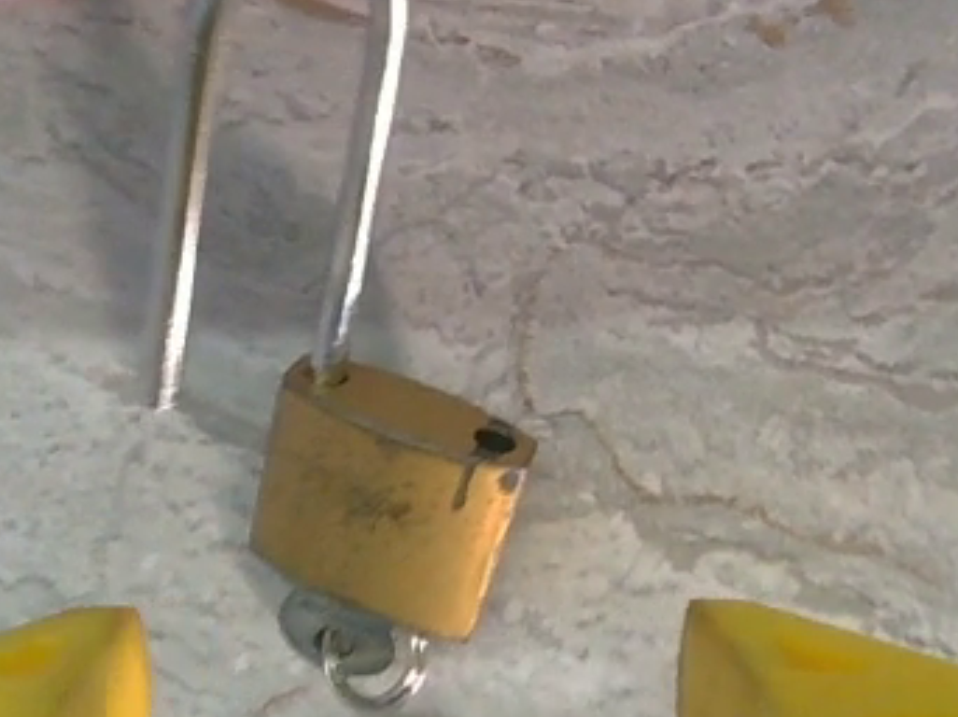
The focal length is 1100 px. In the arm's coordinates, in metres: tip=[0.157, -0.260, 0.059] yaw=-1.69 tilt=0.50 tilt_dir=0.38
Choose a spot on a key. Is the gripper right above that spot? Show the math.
Key: pixel (362, 651)
Spot straight below the gripper: (475, 561)
Offset right in the image ≈ -0.017 m
Offset up in the image ≈ -0.016 m
Image right, in the arm's axes = (cos(yaw), sin(yaw)) = (cos(-1.69), sin(-1.69)) = (-0.119, -0.993)
Image up, in the arm's axes = (-sin(yaw), cos(yaw)) = (0.993, -0.119)
Move = offset right * image right + offset up * image up = -0.017 * (-0.119, -0.993) + (-0.016) * (0.993, -0.119) = (-0.014, 0.019) m
New position = tip + move = (0.157, -0.260) + (-0.014, 0.019) = (0.143, -0.241) m
Distance to move = sqrt((-0.014)^2 + 0.019^2) = 0.024 m
Lined up (within 0.02 m)? 0.024 >= 0.02, so no
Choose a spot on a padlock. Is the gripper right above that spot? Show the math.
Padlock: pixel (390, 530)
Spot straight below the gripper: (475, 561)
Offset right in the image ≈ -0.010 m
Offset up in the image ≈ 0.004 m
Image right, in the arm's axes = (cos(yaw), sin(yaw)) = (cos(-1.69), sin(-1.69)) = (-0.119, -0.993)
Image up, in the arm's axes = (-sin(yaw), cos(yaw)) = (0.993, -0.119)
Move = offset right * image right + offset up * image up = -0.010 * (-0.119, -0.993) + 0.004 * (0.993, -0.119) = (0.005, 0.009) m
New position = tip + move = (0.157, -0.260) + (0.005, 0.009) = (0.162, -0.251) m
Distance to move = sqrt(0.005^2 + 0.009^2) = 0.010 m
Lined up (within 0.02 m)? 0.010 < 0.02, so yes
